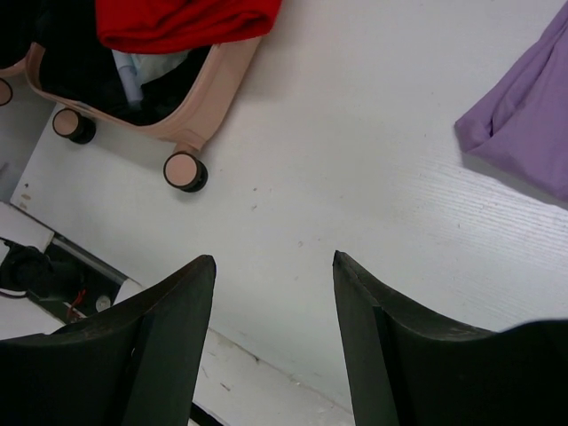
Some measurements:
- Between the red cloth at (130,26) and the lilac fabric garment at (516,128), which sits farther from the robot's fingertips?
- The red cloth
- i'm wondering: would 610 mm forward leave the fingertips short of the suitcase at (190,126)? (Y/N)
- N
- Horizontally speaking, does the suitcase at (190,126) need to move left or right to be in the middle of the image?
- Right
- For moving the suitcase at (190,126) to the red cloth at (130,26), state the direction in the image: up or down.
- Up
